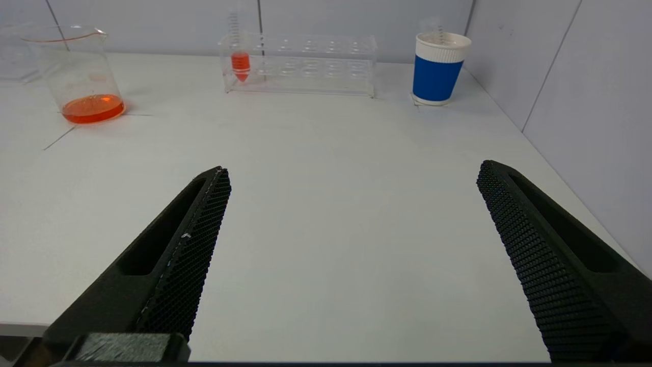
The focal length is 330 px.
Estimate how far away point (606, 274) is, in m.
0.07
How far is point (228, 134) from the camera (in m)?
0.42
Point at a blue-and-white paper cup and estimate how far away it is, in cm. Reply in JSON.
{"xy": [442, 49], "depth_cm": 44.6}
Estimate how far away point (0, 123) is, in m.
0.43
